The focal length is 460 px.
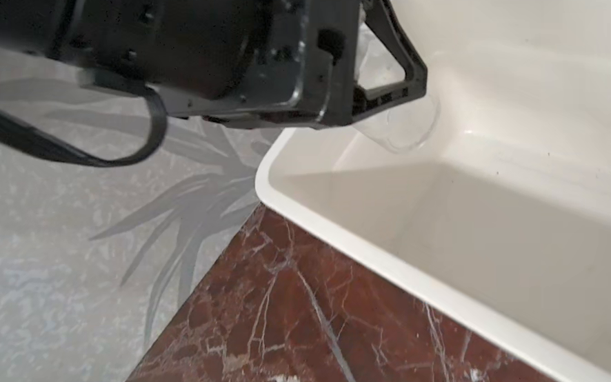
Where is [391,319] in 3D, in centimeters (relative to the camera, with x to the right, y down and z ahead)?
(8.7, 12.0, 44.8)

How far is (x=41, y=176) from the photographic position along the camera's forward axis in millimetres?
570

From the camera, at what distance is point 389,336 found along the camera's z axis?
1.445ft

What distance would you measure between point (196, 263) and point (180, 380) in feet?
0.58

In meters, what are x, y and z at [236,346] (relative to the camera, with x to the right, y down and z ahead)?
(-0.073, 0.167, 0.544)

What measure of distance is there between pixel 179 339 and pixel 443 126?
398 millimetres

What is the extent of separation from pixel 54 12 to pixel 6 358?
58.2 cm

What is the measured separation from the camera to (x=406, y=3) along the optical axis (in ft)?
1.38

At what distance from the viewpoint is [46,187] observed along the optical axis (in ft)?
1.89

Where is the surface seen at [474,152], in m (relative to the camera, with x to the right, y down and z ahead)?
(0.188, -0.039, 0.492)

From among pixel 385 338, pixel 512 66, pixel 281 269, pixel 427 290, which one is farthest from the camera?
pixel 281 269

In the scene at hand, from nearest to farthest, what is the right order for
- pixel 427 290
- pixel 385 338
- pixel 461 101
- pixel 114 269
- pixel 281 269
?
pixel 427 290 → pixel 385 338 → pixel 461 101 → pixel 281 269 → pixel 114 269

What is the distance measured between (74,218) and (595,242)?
1.847ft

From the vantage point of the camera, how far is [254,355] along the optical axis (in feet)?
1.72

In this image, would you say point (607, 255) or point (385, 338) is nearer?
point (607, 255)

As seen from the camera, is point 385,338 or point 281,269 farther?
point 281,269

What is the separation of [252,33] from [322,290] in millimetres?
379

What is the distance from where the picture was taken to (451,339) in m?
0.40

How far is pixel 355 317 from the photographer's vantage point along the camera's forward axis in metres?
0.47

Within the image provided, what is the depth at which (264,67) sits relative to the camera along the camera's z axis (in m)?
0.17

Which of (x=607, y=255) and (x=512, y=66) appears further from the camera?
(x=512, y=66)

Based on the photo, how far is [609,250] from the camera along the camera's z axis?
355 mm

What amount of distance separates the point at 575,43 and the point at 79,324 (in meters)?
0.63
